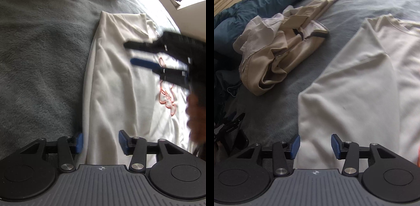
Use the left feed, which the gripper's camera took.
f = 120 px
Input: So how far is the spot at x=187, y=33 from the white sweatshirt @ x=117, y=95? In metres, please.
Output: 2.174 m.
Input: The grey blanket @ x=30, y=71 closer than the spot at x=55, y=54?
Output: Yes.
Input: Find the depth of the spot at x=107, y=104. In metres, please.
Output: 0.165 m.
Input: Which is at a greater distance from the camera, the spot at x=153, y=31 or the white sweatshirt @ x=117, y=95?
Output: The spot at x=153, y=31.
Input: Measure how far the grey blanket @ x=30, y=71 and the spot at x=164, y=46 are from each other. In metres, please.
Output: 0.156 m.
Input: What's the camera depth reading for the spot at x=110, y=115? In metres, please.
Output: 0.166 m.
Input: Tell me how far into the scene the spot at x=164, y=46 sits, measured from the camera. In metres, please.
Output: 0.109 m.
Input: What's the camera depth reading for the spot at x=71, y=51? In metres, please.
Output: 0.154 m.
